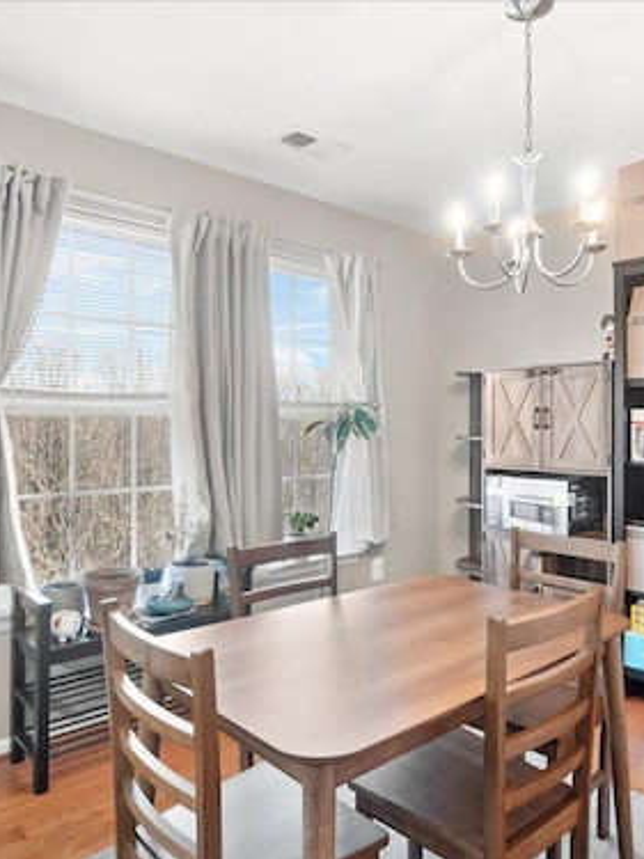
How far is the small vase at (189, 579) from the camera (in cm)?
303.9
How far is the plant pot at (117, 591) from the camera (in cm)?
279.9
